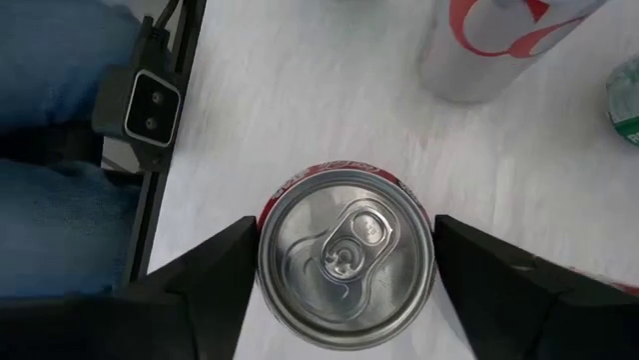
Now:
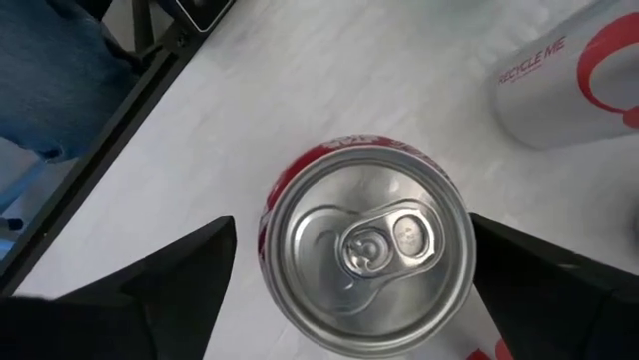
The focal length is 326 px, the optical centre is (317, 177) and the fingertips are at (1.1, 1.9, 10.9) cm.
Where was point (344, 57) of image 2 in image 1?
[288, 102]
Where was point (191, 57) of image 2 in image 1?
[169, 166]
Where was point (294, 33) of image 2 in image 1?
[238, 107]
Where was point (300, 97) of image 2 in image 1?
[266, 153]
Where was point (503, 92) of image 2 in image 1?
[426, 70]
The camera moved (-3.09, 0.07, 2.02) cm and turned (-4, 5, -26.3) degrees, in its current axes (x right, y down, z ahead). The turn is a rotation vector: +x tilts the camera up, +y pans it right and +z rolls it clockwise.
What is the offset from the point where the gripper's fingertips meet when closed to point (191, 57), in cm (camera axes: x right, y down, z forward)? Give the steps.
Match in image 1: (169, 166)
Lens distortion: small
Corrected for the turn = (169, 166) rotated by (4, -5, 26.3) degrees = (159, 68)
Shift in x = 159 - 191 = -32 px
Pixels from centre = 159 - 317 = -158 px
Depth = (focal length * move right - pixels from centre * move ahead) / shift = (326 * (-3.09) - (-158) * 2.02) / (-32) = (-1007.34 - (-319.16)) / (-32) = -688.18 / (-32) = 21.5 cm
Right of the camera ≈ -8.5 cm
Down from the camera ≈ -8.0 cm
Offset = (right, down, depth) - fingertips = (-8.5, -8.0, 21.5) - (1.1, 1.9, 10.9) = (-9.6, -9.9, 10.6) cm
Between the fingers? no
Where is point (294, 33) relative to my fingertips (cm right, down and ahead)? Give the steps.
Match in image 1: (238, 107)
Lens distortion: small
Corrected for the turn = (238, 107) rotated by (4, -5, 26.3) degrees = (253, 46)
Shift in x = 253 - 294 = -41 px
Pixels from centre = 253 - 317 = -64 px
Depth = (focal length * move right - pixels from centre * move ahead) / shift = (326 * (-3.09) - (-64) * 2.02) / (-41) = (-1007.34 - (-129.28)) / (-41) = -878.06 / (-41) = 21.4 cm
Right of the camera = (x - centre x) * depth / focal length = (294 - 317) * 21.4 / 326 = -1.5 cm
Down from the camera = (y - centre y) * depth / focal length = (33 - 177) * 21.4 / 326 = -9.5 cm
Offset = (right, down, depth) - fingertips = (-1.5, -9.5, 21.4) - (1.1, 1.9, 10.9) = (-2.6, -11.4, 10.5) cm
Between the fingers? no
